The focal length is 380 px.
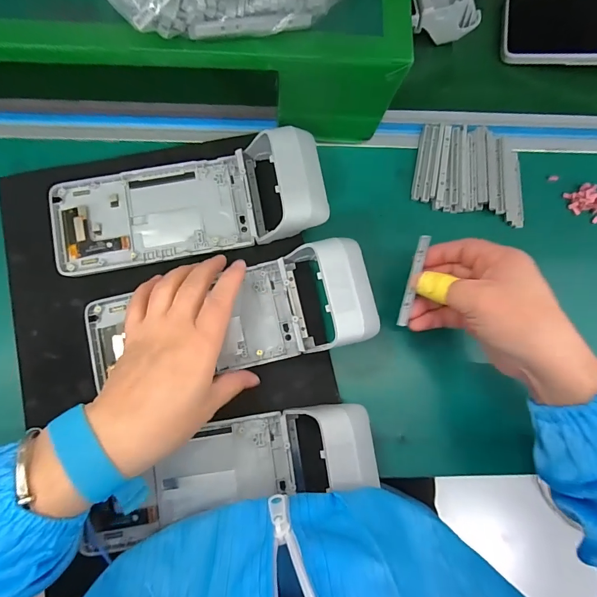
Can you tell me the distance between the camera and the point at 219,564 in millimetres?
207

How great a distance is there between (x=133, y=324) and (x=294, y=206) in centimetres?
14.5

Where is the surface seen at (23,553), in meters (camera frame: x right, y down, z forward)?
(-0.140, 0.130, 0.192)

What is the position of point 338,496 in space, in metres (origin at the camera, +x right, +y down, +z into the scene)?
(0.025, 0.124, 0.237)

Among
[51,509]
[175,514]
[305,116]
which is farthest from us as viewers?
[305,116]

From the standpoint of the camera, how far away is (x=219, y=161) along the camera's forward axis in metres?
0.331

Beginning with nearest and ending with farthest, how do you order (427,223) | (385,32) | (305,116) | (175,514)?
(385,32), (175,514), (305,116), (427,223)

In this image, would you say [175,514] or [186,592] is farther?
[175,514]

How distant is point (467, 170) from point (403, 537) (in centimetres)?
30.4

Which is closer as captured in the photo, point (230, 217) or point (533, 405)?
point (533, 405)

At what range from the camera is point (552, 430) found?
24.2 cm

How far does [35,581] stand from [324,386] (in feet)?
0.685

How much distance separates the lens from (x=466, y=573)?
0.676 ft

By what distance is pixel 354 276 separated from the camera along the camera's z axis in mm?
278

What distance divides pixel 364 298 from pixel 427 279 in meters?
0.049

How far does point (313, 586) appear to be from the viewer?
0.538 ft

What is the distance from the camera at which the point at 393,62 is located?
0.861ft

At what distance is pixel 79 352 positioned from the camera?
314 millimetres

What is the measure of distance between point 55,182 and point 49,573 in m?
0.283

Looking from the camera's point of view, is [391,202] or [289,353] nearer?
[289,353]

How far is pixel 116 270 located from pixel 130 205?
0.188 ft

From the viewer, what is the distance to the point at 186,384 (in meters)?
0.232

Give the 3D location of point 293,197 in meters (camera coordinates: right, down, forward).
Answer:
(-0.004, -0.076, 0.286)
